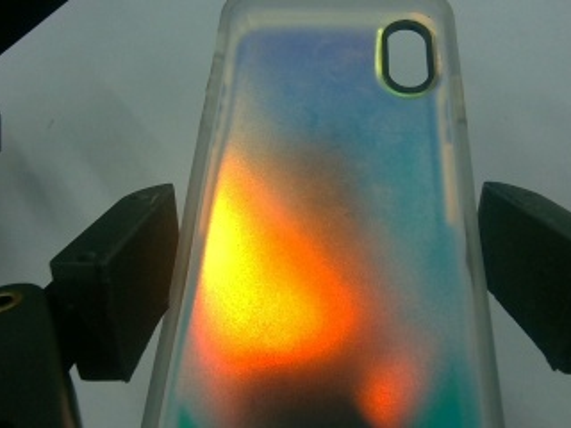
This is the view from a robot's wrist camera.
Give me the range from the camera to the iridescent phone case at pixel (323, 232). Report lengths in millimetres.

85 mm or so.

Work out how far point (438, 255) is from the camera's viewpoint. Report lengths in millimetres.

About 81 mm.

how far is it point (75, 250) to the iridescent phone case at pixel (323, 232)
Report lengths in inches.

Approximately 2 in.

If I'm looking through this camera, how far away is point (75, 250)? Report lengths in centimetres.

7 cm.

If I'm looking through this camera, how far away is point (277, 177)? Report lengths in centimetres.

Close to 9 cm.

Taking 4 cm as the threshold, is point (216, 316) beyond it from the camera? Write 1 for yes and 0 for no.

1

